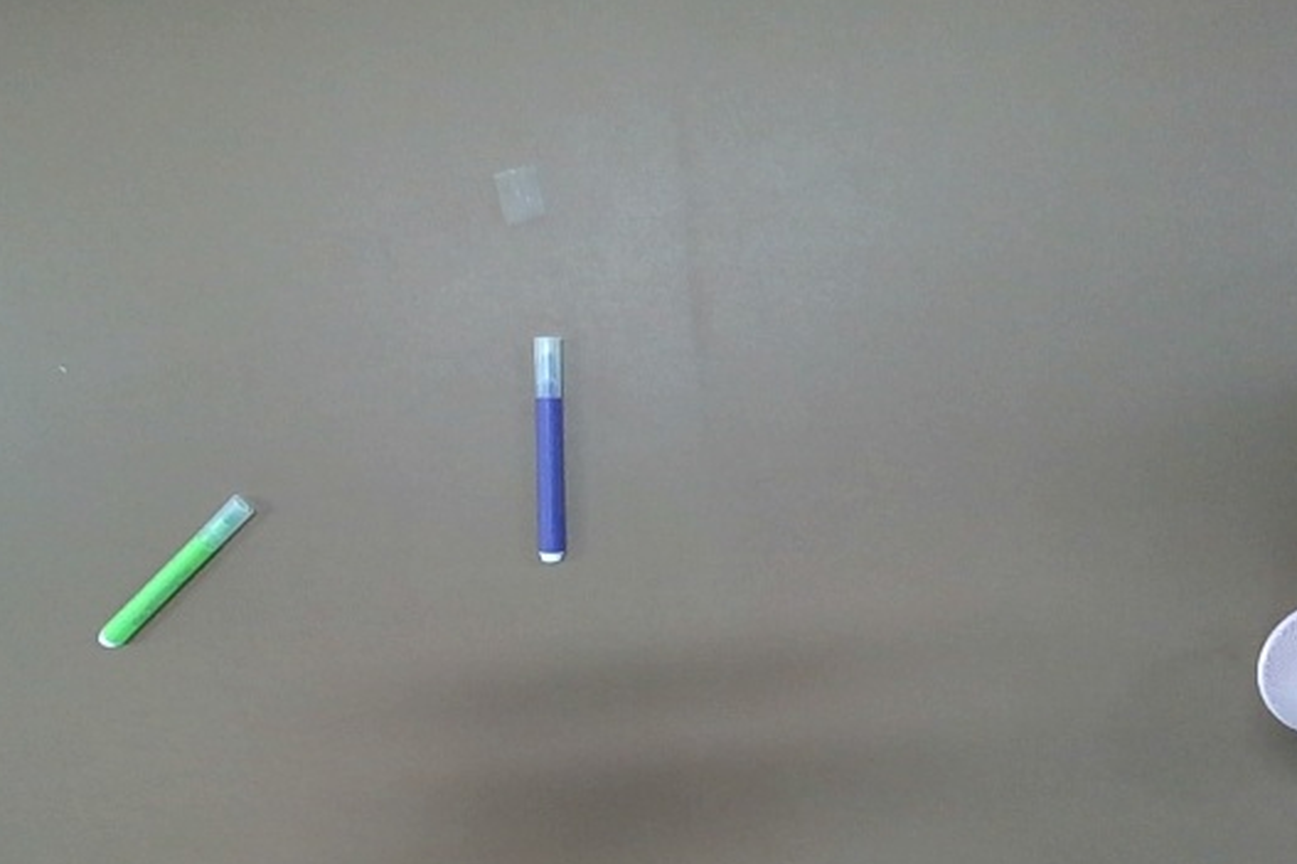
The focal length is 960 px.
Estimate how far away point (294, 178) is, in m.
0.558
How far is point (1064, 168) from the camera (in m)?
0.522
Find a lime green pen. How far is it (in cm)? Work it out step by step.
Pixel: (230, 518)
Endpoints: (104, 646), (247, 503)
Apparent size = √((247 - 104)² + (646 - 503)²) = 202 px
Physical size ≈ 13.2 cm
Distance = focal length × physical size / apparent size = 960 × 13.2 / 202 = 62.7 cm
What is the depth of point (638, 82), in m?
0.534
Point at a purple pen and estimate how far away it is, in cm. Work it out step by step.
Pixel: (547, 345)
Endpoints: (548, 338), (551, 562)
Apparent size = √((551 - 548)² + (562 - 338)²) = 224 px
Physical size ≈ 13.2 cm
Distance = focal length × physical size / apparent size = 960 × 13.2 / 224 = 56.6 cm
